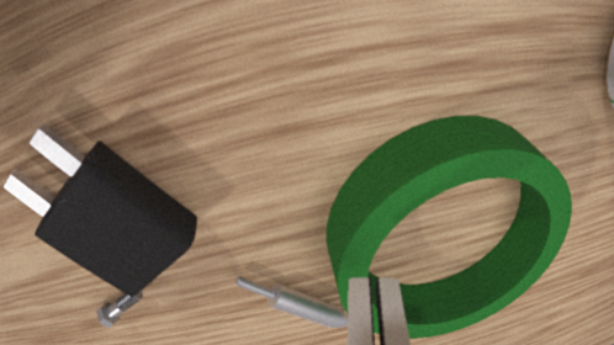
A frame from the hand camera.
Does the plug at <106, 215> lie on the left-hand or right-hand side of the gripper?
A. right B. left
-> B. left
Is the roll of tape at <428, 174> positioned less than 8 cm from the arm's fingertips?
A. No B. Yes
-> B. Yes
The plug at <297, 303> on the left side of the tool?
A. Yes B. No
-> A. Yes
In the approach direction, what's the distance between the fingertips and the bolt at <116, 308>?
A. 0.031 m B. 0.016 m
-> B. 0.016 m
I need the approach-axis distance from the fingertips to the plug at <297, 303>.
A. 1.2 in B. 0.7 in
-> A. 1.2 in
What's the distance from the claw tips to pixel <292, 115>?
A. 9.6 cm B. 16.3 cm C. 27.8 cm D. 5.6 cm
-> D. 5.6 cm
